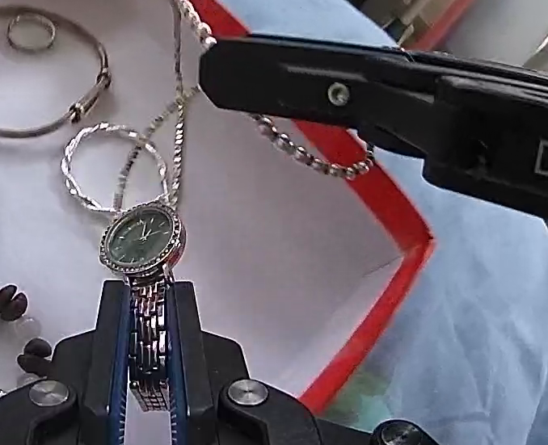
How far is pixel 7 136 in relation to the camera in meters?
0.150

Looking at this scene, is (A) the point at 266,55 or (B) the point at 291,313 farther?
(B) the point at 291,313

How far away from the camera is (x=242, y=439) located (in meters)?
0.078

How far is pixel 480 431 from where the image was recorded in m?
0.206

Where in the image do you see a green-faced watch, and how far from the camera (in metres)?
(142,244), 0.123 metres

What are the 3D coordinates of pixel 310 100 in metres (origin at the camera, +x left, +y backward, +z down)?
(-0.009, -0.108, -0.026)

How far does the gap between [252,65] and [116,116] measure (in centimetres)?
8.6

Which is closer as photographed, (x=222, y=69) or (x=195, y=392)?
(x=195, y=392)

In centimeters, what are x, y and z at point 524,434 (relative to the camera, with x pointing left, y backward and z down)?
(-13.9, -22.5, 11.2)

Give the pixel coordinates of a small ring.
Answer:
[31,34]

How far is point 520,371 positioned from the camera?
0.240 meters

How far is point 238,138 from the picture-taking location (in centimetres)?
20.5

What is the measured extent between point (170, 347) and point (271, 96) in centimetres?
6.1

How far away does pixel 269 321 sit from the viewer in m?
0.175

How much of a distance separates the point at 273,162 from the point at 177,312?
0.109 meters

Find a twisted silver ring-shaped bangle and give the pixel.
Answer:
[112,159]

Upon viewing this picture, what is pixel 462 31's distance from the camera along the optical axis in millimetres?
2200

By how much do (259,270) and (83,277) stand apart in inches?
2.55

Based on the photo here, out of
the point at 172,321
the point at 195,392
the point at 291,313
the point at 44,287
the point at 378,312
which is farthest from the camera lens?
the point at 291,313

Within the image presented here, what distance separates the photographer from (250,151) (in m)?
0.204

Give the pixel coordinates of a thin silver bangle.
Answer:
[23,82]
